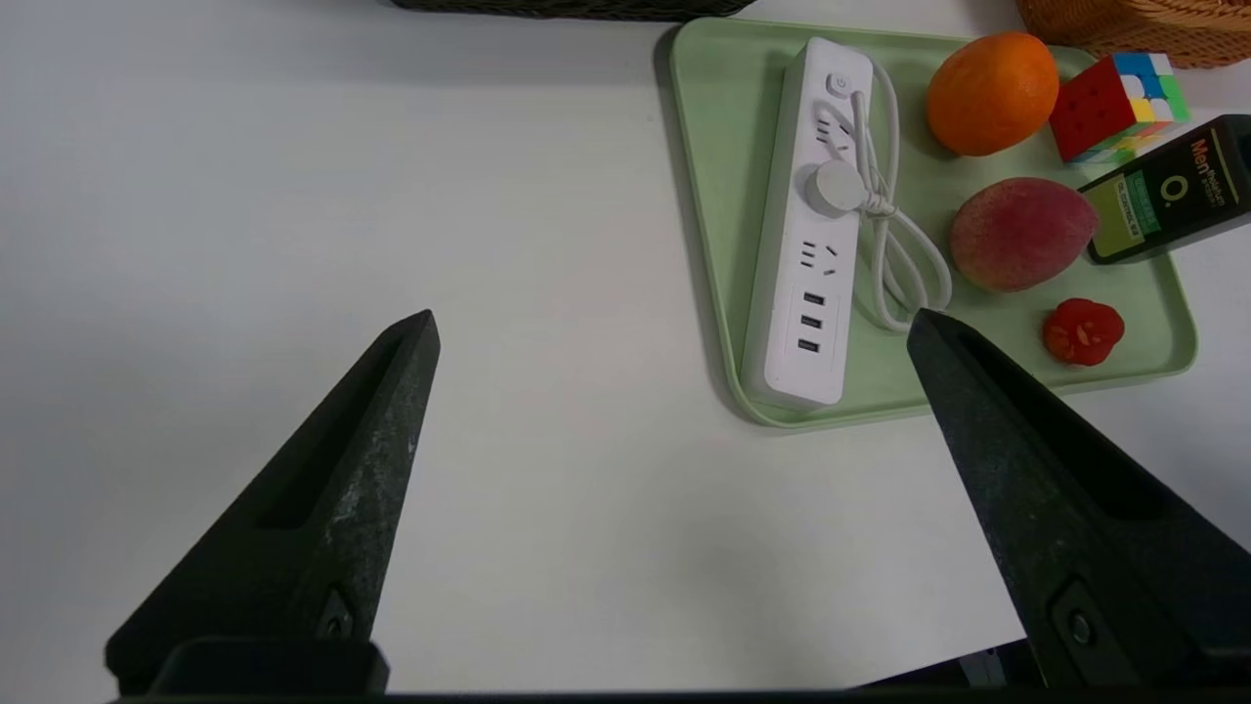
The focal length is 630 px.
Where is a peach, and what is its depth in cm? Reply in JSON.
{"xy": [1027, 221], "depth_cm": 37.8}
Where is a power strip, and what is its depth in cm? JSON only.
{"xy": [805, 262], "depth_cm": 36.4}
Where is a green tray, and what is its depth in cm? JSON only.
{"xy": [731, 52], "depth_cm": 42.6}
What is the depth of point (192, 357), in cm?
29.9
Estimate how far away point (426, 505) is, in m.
0.310
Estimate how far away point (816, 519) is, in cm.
36.1
